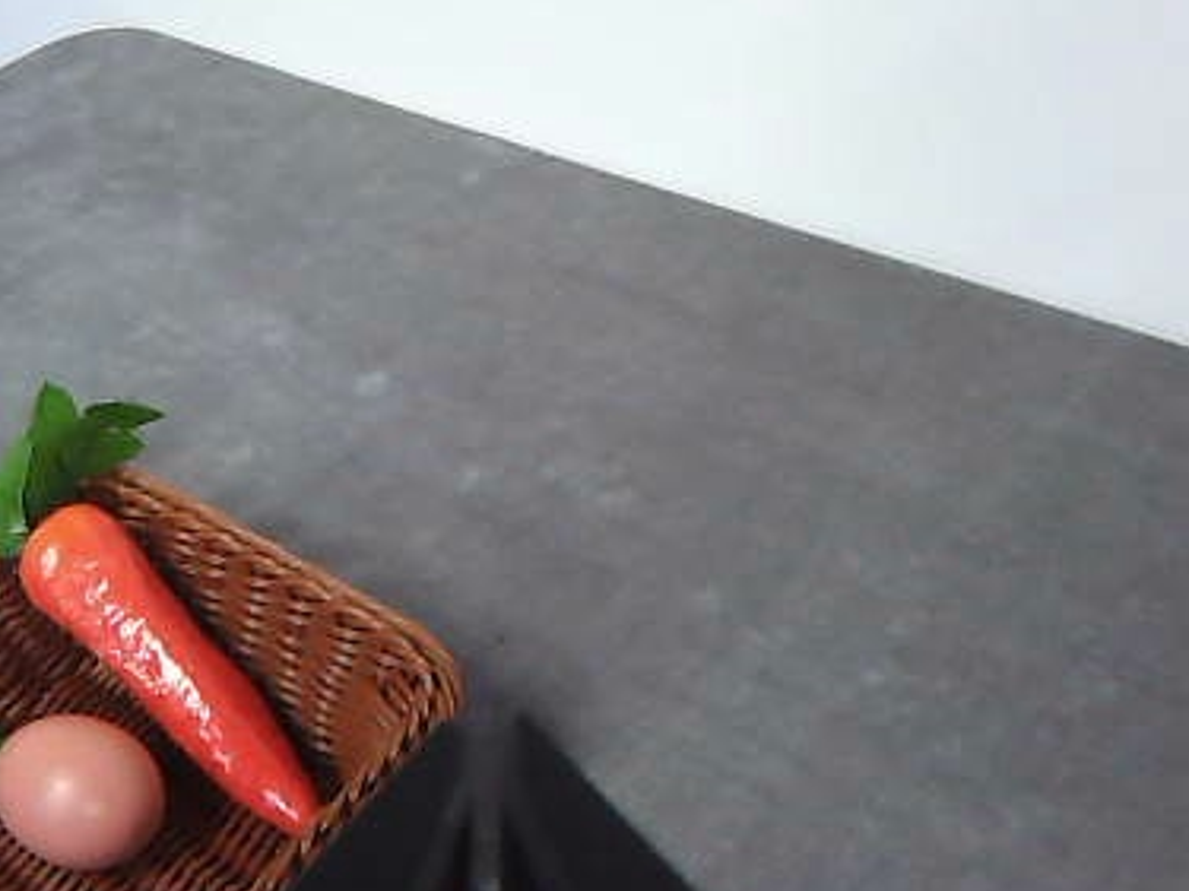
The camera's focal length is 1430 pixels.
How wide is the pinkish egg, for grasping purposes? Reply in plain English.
I'd say 2.1 inches.

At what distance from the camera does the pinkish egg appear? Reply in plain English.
Roughly 17.0 inches from the viewpoint.

